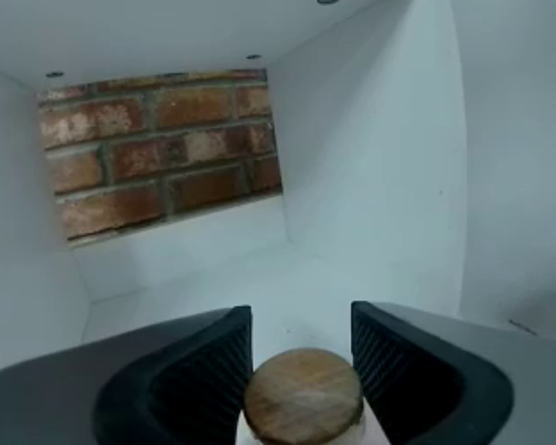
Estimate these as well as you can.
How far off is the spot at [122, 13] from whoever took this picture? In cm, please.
11 cm
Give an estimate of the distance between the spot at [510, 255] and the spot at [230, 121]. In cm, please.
52 cm
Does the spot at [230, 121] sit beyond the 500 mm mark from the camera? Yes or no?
no
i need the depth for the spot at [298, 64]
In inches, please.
9 in
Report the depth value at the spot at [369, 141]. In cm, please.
19 cm
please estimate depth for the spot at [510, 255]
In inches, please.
15 in
